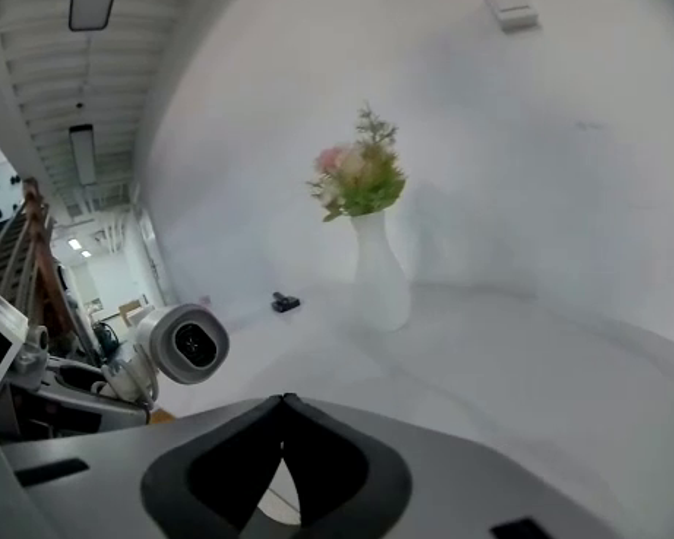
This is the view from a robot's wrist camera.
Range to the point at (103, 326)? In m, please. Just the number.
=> 2.08
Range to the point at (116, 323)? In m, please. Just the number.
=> 2.66
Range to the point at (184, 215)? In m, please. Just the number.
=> 1.31
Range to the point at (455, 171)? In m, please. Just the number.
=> 0.46
